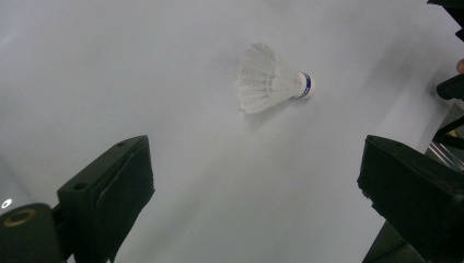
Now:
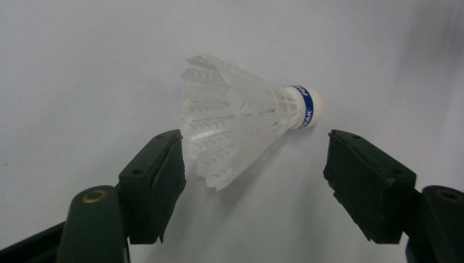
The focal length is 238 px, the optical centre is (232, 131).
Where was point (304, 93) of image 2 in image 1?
[307, 78]
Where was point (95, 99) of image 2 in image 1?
[190, 53]
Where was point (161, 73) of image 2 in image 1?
[228, 47]
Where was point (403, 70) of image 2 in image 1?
[370, 82]
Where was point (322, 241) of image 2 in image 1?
[298, 159]
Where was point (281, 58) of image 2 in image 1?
[299, 56]
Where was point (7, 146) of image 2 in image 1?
[143, 67]
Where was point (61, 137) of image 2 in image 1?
[170, 69]
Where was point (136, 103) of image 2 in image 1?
[212, 61]
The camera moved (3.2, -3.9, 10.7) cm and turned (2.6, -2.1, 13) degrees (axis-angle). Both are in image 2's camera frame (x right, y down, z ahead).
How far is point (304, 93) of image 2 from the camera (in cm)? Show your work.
Same point in image 1: (307, 78)
Lens distortion: small
Without the rotation = (307, 78) rotated by (-2.6, 2.1, -13) degrees = (303, 72)
Shift in y = 72 - 93 = -21 px
Pixels from centre = 72 - 131 = -59 px
Depth = (focal length * move down - pixels from centre * move ahead) / shift = (238 * (-3.9) - (-59) * 10.7) / (-21) = (-928.2 - (-631.3)) / (-21) = -296.9 / (-21) = 14.1 cm
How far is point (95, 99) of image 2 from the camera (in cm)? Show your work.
Same point in image 1: (190, 53)
Lens distortion: small
Without the rotation = (190, 53) rotated by (-2.6, 2.1, -13) degrees = (184, 75)
Shift in x = 184 - 95 = 89 px
Pixels from centre = 184 - 232 = -48 px
Depth = (focal length * move right - pixels from centre * move ahead) / shift = (238 * 3.2 - (-48) * 10.7) / 89 = (761.6 - (-513.6)) / 89 = 1275.2 / 89 = 14.3 cm
